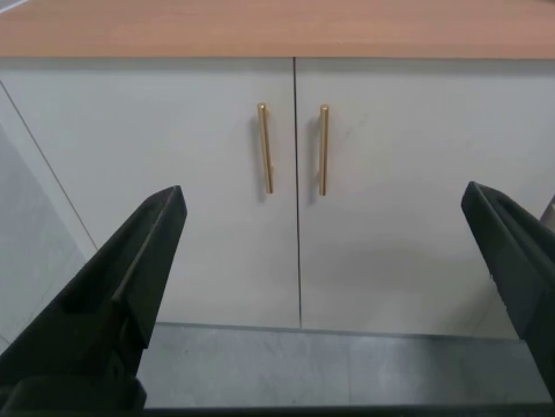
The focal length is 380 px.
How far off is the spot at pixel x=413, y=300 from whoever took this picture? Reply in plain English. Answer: The camera is 30.1 inches from the spot at pixel x=413, y=300.
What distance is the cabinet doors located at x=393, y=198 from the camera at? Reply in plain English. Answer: The depth is 22.9 inches.
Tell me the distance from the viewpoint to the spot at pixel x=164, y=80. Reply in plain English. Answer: Estimated at 18.9 inches.
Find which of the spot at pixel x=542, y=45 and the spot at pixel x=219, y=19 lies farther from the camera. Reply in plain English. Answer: Looks like the spot at pixel x=219, y=19.
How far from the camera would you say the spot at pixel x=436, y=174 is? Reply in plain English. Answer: 21.4 inches or so.
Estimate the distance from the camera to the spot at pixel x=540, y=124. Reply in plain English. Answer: 18.7 inches.
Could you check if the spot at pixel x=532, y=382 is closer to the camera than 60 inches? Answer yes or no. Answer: Yes.
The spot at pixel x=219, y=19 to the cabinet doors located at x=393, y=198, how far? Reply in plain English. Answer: The distance is about 14.1 inches.
